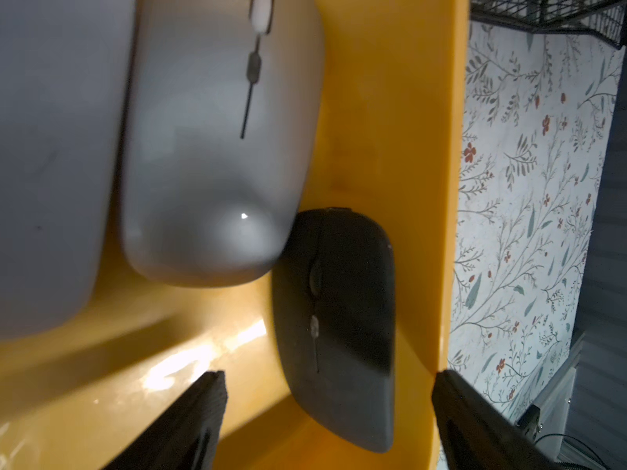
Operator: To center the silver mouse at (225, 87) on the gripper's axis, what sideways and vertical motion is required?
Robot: left 27 millimeters, then up 89 millimeters
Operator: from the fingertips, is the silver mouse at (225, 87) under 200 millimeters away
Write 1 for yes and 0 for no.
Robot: 1
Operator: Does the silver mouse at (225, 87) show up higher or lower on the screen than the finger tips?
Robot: higher
